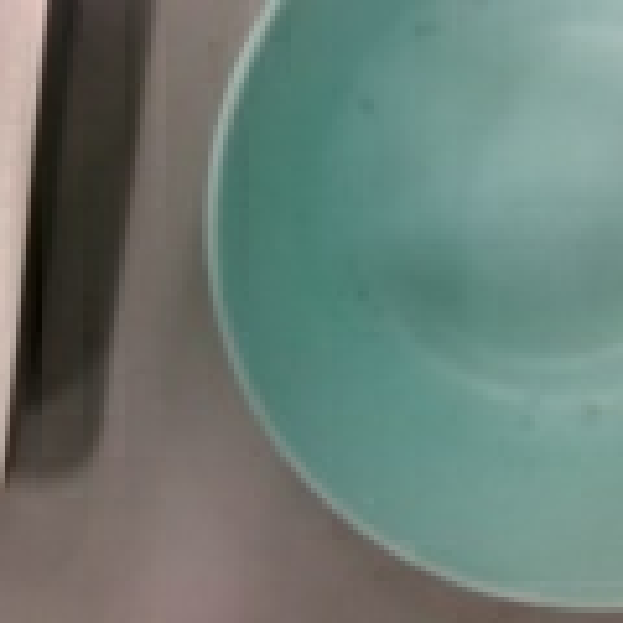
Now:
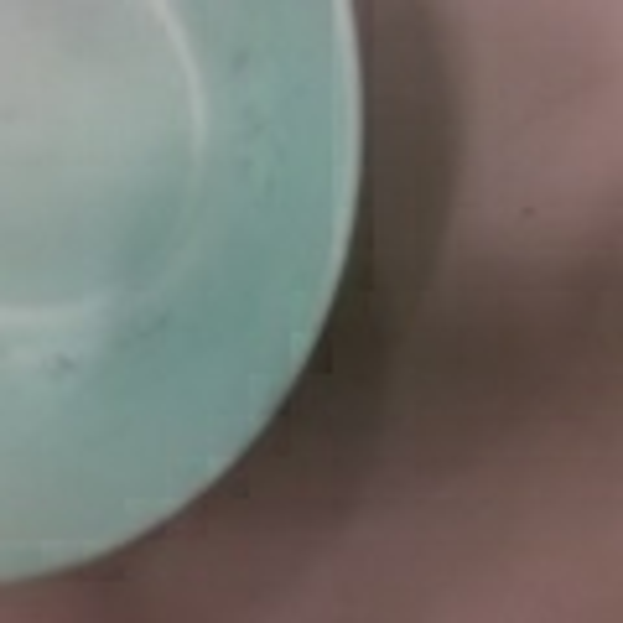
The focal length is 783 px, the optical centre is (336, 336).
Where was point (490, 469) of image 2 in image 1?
out of view
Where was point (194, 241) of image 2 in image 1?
out of view
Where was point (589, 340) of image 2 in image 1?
out of view
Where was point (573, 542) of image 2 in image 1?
out of view
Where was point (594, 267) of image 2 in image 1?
out of view
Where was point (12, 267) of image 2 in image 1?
[556, 323]
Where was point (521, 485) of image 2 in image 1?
out of view
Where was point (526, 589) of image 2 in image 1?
out of view
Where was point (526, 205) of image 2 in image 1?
out of view
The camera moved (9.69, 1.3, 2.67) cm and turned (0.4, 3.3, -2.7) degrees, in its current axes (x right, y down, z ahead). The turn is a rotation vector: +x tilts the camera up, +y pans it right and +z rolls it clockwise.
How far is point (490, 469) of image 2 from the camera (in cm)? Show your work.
In image 1: out of view, so can't triangulate
Estimated depth ≈ 14.9 cm
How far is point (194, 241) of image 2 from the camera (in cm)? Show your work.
In image 1: out of view, so can't triangulate
Estimated depth ≈ 14.1 cm
